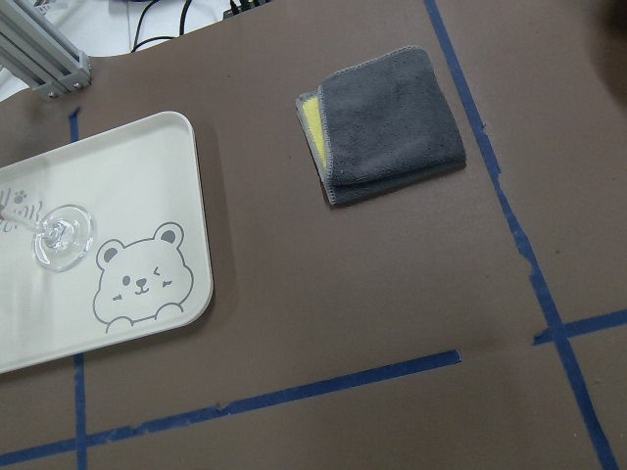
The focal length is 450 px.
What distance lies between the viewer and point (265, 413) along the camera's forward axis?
1.172 feet

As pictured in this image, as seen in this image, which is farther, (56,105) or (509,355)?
(56,105)

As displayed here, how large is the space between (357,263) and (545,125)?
0.194 m

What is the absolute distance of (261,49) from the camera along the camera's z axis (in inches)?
18.74

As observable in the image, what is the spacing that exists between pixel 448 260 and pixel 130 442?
0.301m

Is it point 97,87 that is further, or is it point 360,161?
point 97,87

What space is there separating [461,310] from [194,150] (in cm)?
28.9

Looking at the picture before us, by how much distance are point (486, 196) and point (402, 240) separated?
0.253 ft

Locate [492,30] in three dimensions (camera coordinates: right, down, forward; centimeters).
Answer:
(16.4, -18.7, 41.8)

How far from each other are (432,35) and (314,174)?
0.578 ft

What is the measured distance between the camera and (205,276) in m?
0.406

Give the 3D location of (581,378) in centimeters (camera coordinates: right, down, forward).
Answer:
(18.5, 10.1, 31.4)

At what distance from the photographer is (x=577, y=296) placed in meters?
0.331

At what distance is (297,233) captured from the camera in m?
0.400

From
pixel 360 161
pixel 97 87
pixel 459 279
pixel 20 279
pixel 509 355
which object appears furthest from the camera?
pixel 97 87

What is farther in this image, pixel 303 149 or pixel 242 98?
pixel 242 98

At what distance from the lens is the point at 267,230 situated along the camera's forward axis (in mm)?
407

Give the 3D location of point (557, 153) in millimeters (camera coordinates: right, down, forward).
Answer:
(197, -65, 367)

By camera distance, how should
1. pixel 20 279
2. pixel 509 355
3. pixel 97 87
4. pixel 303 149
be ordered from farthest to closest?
pixel 97 87, pixel 20 279, pixel 303 149, pixel 509 355

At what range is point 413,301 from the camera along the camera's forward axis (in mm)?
357

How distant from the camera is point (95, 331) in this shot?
41.5 centimetres

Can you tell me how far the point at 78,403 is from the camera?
1.305 feet

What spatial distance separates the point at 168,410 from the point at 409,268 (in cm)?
23.1
